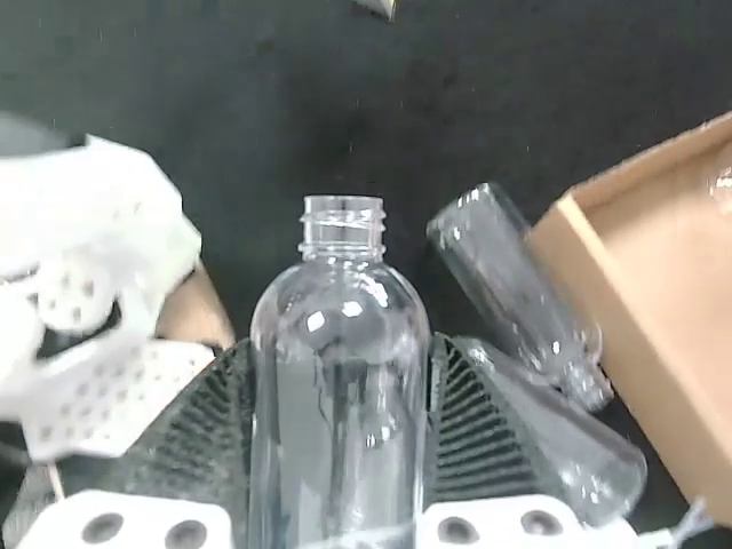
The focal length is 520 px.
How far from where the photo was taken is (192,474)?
0.333ft

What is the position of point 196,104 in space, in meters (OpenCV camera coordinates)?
(-0.087, -0.088, 0.277)

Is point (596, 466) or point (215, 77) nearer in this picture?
point (596, 466)

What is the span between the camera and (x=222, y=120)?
0.28m

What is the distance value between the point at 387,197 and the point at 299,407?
0.533 feet

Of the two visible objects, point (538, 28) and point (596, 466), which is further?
point (538, 28)

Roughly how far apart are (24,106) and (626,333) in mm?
315

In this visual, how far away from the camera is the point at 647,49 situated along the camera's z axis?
0.940 ft

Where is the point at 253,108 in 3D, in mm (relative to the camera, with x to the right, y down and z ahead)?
(-56, -87, 277)

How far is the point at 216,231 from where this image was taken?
26.3cm

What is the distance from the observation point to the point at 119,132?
27.3 centimetres

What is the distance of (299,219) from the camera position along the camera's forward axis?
0.27 metres

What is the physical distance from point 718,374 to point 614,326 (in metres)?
0.08

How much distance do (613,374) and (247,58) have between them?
247 millimetres

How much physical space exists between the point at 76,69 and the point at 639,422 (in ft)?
1.11

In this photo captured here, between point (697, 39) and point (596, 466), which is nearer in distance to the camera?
point (596, 466)

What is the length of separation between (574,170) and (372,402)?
201mm

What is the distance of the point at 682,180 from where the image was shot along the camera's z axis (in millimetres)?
272

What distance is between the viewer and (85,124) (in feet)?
0.90

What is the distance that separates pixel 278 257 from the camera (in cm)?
26.1

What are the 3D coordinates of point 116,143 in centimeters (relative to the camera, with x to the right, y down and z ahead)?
(-12.7, -6.6, 27.2)
